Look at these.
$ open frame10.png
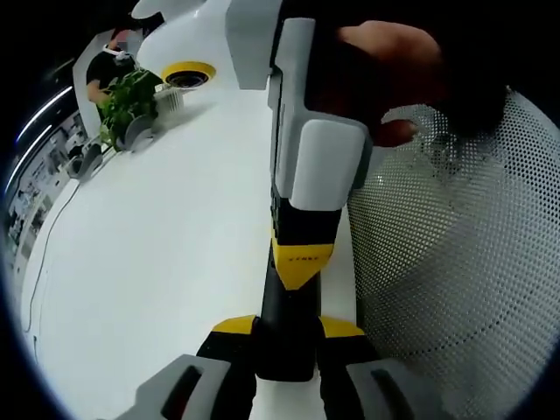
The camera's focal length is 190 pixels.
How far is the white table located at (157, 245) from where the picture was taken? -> 16.1 centimetres
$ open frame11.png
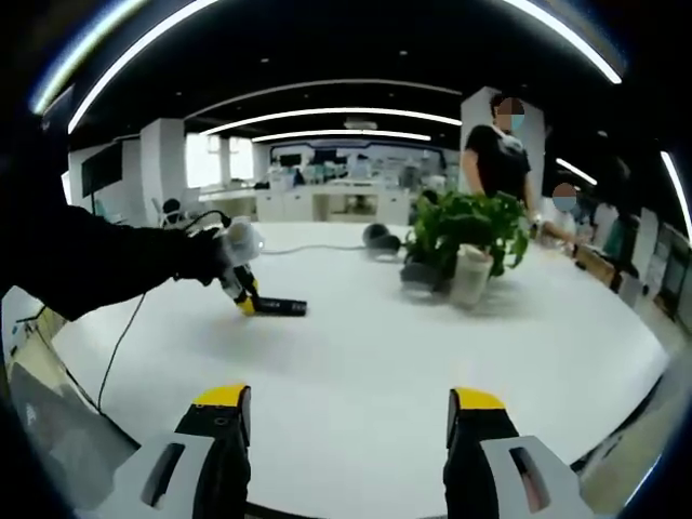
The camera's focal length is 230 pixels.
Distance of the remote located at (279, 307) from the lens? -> 45.4 centimetres
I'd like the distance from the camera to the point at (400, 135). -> 452.7 centimetres
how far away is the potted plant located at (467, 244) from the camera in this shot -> 45.4 centimetres
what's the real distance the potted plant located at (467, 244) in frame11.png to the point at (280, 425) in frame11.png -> 48.9 centimetres
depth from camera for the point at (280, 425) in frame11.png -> 24.4 centimetres
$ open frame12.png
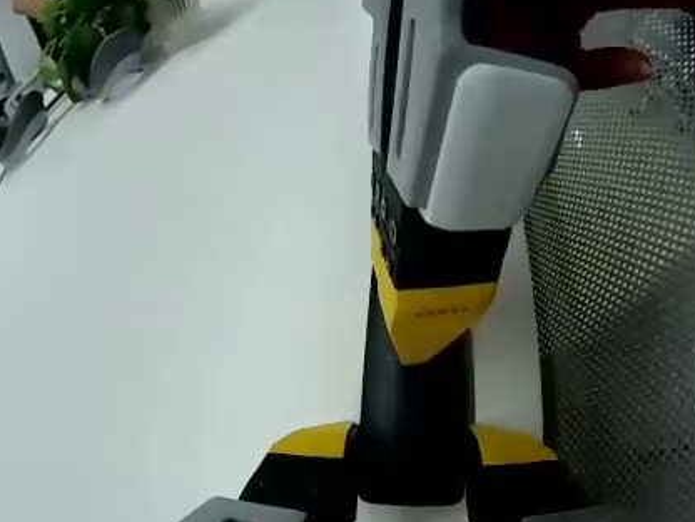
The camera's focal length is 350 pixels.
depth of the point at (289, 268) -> 17.2 centimetres
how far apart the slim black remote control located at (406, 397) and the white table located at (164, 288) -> 14.3 centimetres
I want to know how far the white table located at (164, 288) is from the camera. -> 17.9 centimetres
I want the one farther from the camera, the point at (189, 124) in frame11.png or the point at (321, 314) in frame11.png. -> the point at (189, 124) in frame11.png
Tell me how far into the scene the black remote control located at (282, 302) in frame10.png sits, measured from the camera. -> 11.3 centimetres
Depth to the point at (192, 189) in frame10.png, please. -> 21.3 centimetres
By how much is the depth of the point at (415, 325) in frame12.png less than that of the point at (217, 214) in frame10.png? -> 9.8 centimetres
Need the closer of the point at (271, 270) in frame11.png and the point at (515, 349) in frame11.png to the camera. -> the point at (515, 349) in frame11.png
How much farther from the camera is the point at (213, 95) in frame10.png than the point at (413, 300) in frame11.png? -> 12.5 centimetres
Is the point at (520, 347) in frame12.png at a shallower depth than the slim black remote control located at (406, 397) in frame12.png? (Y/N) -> N
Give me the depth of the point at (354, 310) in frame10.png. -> 12.6 centimetres
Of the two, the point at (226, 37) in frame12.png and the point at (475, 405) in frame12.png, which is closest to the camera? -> the point at (475, 405) in frame12.png
